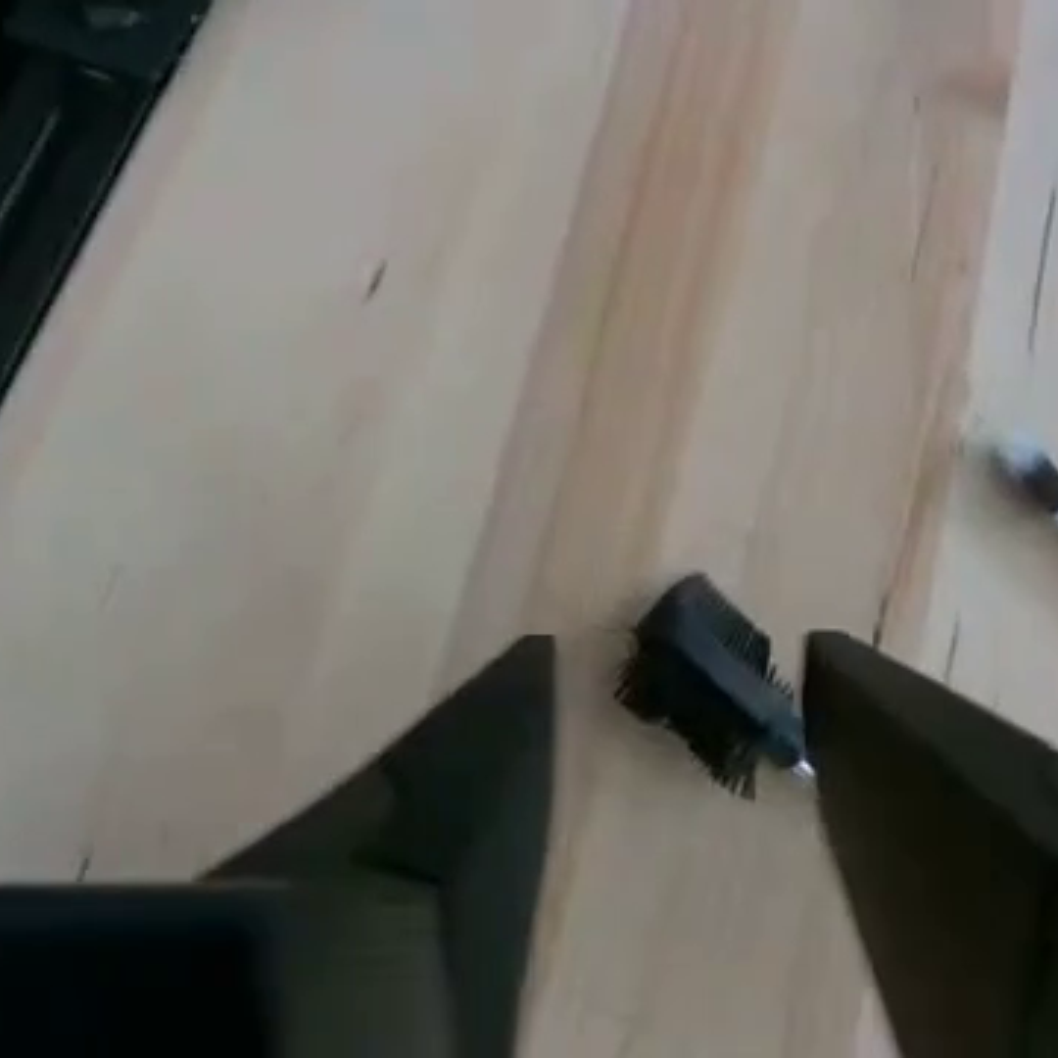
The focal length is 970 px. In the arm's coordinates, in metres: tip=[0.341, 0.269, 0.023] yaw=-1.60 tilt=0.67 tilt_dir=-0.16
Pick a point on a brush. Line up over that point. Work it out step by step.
Brush: pixel (703, 689)
Going straight down, the gripper lands at: (665, 717)
Error right in the image: about 0.005 m
Error up in the image: about 0.004 m
Image right, in the arm's axes = (cos(yaw), sin(yaw)) = (cos(-1.60), sin(-1.60)) = (-0.029, -1.000)
Image up, in the arm's axes = (-sin(yaw), cos(yaw)) = (1.000, -0.029)
Move = error right * image right + error up * image up = 0.005 * (-0.029, -1.000) + 0.004 * (1.000, -0.029) = (0.004, -0.005) m
Goal = tip + move = (0.341, 0.269) + (0.004, -0.005) = (0.345, 0.264) m
Distance to move = sqrt(0.004^2 + (-0.005)^2) = 0.006 m
Lined up before moving (within 0.02 m)? 0.006 < 0.02, so yes
